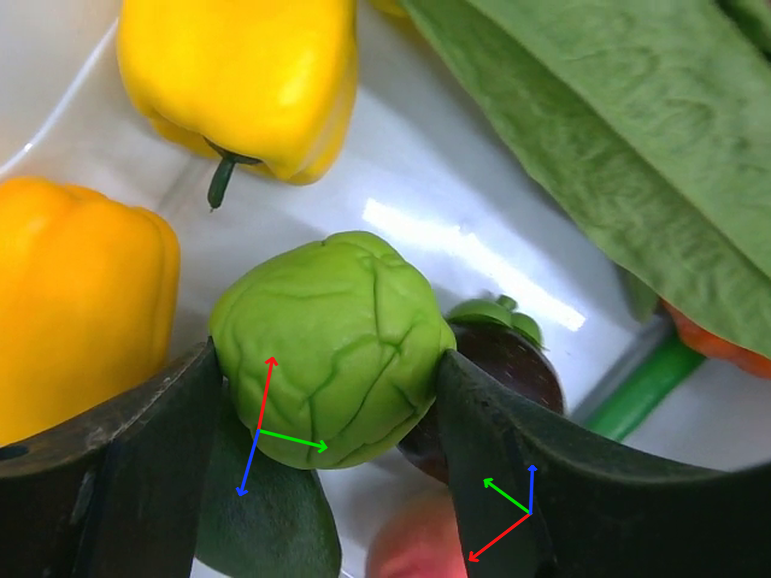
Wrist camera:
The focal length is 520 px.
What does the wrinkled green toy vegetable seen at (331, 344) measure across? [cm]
5.9 centimeters
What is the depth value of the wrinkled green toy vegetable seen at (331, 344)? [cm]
12.4 centimeters
